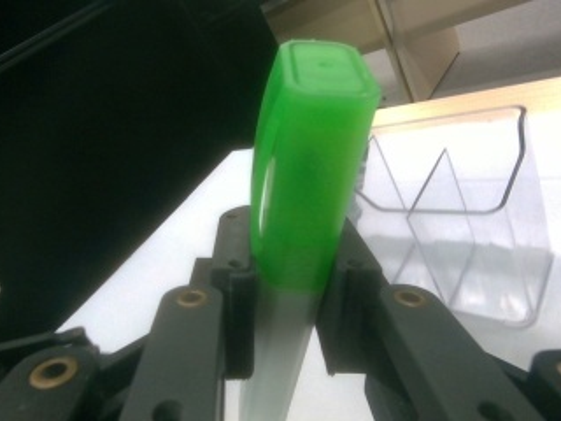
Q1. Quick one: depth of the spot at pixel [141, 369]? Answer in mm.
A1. I'd say 51 millimeters.

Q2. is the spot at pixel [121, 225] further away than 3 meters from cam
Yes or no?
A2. No

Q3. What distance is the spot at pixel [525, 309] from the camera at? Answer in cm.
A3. 21.5 centimeters from the camera.

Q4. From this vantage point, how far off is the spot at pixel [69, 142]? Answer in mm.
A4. Around 1088 millimeters.

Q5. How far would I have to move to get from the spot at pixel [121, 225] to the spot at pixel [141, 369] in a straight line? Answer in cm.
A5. My estimate is 123.2 centimeters.

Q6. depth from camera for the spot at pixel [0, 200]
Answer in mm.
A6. Roughly 974 millimeters.

